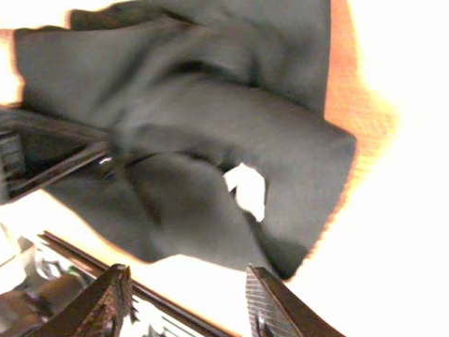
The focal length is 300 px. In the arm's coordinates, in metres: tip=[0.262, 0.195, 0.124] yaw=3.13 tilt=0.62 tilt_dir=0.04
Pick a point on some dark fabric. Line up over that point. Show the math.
Dark fabric: at (194, 75)
Spot straight below the gripper: (301, 157)
Gap right in the image ≈ -0.076 m
Gap up in the image ≈ 0.039 m
Image right, in the arm's axes = (cos(yaw), sin(yaw)) = (cos(3.13), sin(3.13)) = (-1.000, 0.012)
Image up, in the arm's axes = (-sin(yaw), cos(yaw)) = (-0.012, -1.000)
Move = gap right · image right + gap up · image up = -0.076 · (-1.000, 0.012) + 0.039 · (-0.012, -1.000) = (0.076, -0.040) m
Target = tip + move = (0.262, 0.195) + (0.076, -0.040) = (0.338, 0.155) m
Distance to move = √(0.076² + (-0.040)²) = 0.086 m
Already lined up (within 0.02 m)? 0.086 ≥ 0.02, so no
